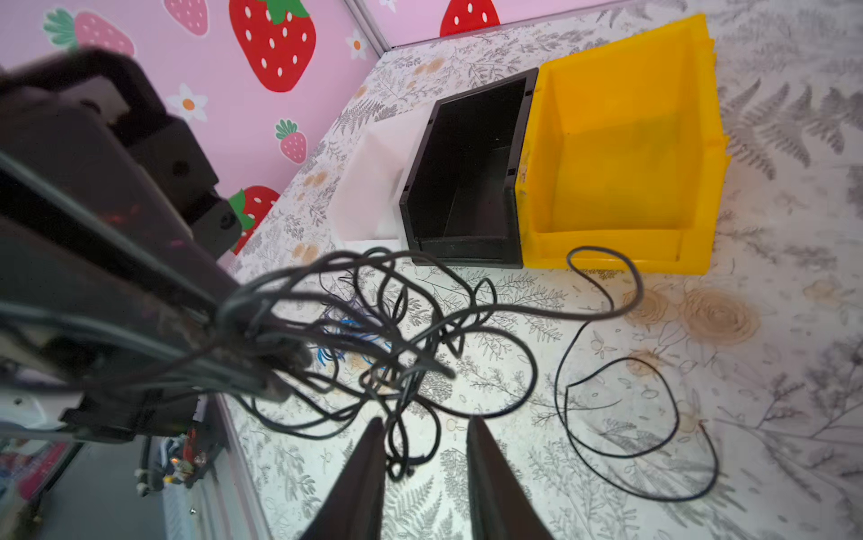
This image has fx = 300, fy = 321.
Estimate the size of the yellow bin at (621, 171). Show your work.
True span ~ 17.2 cm
Edges: (619, 251), (627, 39)
Span in the image = sqrt((627 - 619)**2 + (251 - 39)**2) = 212 px
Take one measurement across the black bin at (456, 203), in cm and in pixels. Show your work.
True span ~ 18.4 cm
Edges: (458, 265), (472, 89)
Span in the image = sqrt((472 - 458)**2 + (265 - 89)**2) = 177 px
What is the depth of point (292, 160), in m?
0.734
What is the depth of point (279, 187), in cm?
73.3
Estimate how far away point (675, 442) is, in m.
0.189
